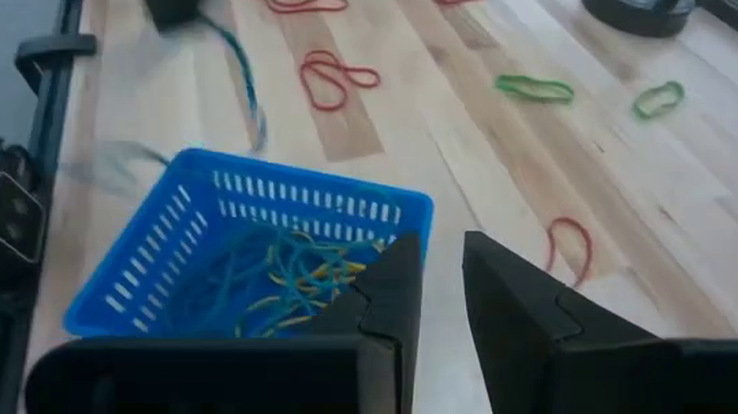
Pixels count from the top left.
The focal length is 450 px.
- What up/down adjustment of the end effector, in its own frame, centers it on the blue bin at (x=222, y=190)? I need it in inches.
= down 2.1
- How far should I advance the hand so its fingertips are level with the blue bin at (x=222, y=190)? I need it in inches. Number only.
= 6.2
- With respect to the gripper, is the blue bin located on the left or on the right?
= left
